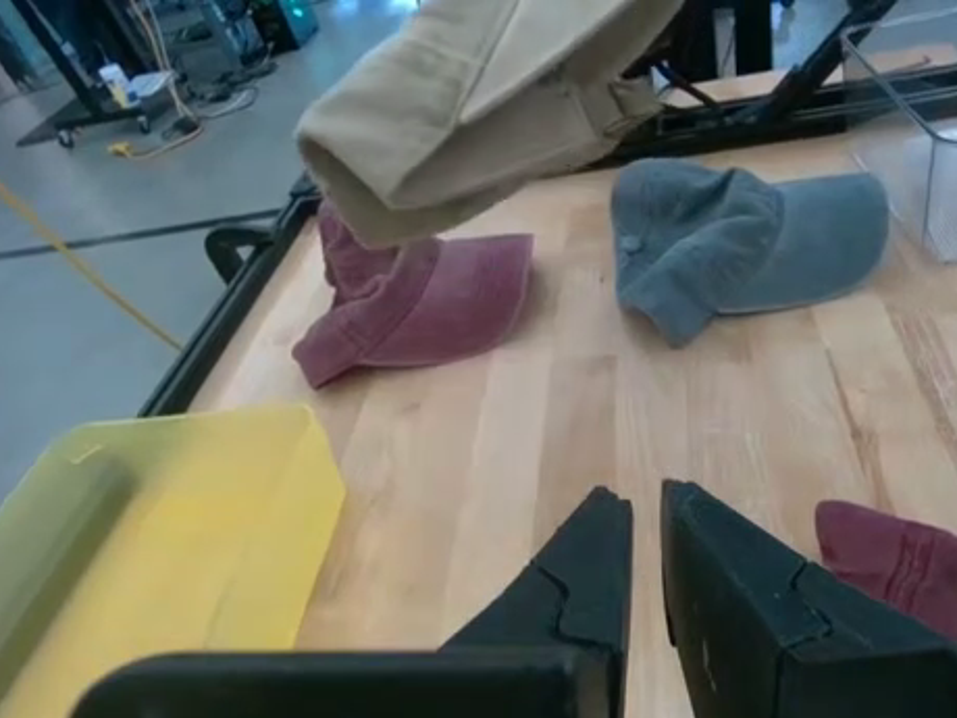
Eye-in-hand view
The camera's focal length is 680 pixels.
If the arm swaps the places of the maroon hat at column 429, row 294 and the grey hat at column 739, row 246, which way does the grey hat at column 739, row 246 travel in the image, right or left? Left.
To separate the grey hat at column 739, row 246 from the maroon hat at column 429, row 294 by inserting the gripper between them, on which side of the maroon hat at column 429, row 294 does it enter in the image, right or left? Right.
